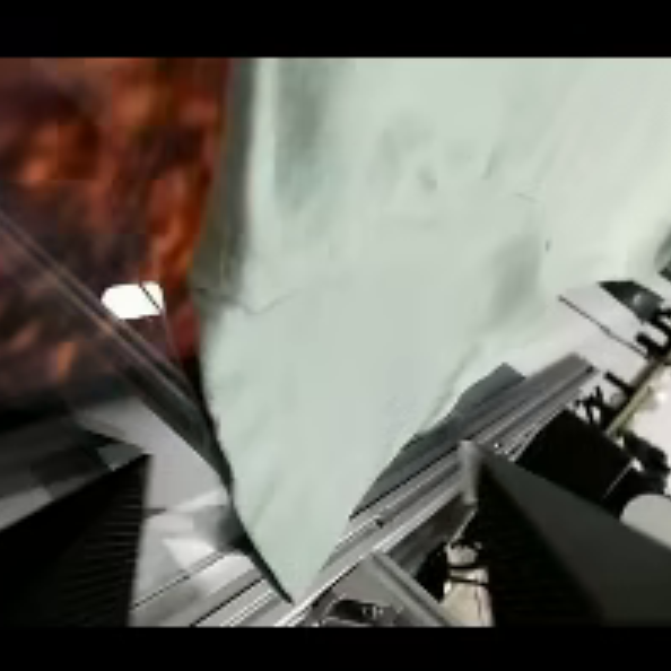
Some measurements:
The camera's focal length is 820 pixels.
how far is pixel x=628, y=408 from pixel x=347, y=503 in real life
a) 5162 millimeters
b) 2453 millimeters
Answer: b)
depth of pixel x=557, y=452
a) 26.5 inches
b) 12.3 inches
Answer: a)
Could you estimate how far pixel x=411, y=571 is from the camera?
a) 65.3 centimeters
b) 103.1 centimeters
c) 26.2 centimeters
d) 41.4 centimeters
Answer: a)
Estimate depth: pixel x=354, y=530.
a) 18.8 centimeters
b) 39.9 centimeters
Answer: b)
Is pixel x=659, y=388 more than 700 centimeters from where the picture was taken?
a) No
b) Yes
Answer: a)
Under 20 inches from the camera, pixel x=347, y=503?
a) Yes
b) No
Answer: a)
